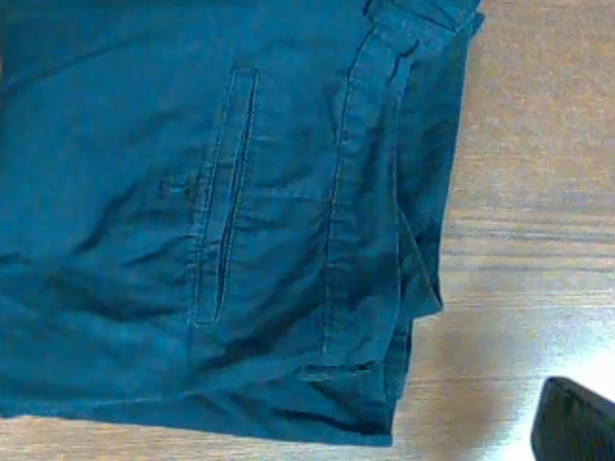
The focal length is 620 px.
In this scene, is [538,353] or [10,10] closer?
[10,10]

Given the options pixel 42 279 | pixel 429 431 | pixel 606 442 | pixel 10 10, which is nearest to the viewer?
pixel 606 442

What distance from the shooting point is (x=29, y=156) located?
0.944 ft

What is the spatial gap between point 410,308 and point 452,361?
0.068 metres

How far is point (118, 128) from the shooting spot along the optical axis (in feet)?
0.984

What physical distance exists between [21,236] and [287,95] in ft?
0.513

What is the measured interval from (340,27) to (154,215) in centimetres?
13.7

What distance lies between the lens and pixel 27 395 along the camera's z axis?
0.975 feet

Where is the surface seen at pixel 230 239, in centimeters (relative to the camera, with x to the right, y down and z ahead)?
(-4.2, 0.5, 32.8)

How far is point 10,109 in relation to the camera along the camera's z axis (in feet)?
0.922

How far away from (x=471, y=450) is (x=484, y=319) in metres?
0.082

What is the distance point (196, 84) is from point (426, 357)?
21.6cm

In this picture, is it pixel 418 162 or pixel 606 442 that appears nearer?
pixel 606 442

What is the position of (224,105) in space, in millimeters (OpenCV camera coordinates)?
(-44, -66, 318)

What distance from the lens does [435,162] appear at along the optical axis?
368 millimetres

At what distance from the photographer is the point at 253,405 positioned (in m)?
0.350

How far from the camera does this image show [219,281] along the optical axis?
1.067 ft

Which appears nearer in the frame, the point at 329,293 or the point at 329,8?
the point at 329,8

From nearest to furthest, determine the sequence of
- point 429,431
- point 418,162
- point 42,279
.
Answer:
point 42,279
point 418,162
point 429,431

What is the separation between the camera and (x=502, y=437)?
408 millimetres

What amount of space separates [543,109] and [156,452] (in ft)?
1.044

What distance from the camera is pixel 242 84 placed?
0.317 metres

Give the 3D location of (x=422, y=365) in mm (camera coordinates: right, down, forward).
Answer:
(69, 82, 391)
